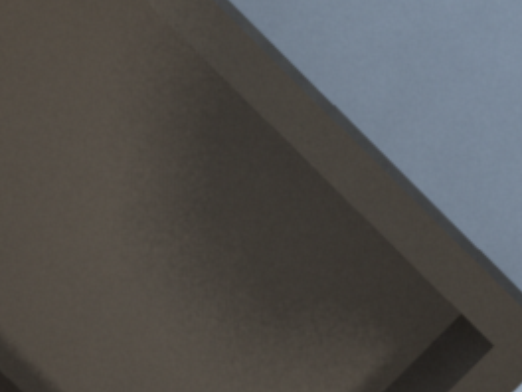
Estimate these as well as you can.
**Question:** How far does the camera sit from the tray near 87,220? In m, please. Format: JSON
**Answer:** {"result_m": 0.191}

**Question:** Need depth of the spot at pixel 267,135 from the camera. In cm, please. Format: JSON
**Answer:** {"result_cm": 18.7}

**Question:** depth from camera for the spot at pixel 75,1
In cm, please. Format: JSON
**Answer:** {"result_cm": 18.7}

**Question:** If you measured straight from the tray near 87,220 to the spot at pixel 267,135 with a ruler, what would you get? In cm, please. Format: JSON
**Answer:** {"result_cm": 3.0}

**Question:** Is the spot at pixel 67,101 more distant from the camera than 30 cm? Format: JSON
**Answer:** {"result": false}

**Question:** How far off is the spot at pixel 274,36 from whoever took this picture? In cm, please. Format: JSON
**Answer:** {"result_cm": 18.8}

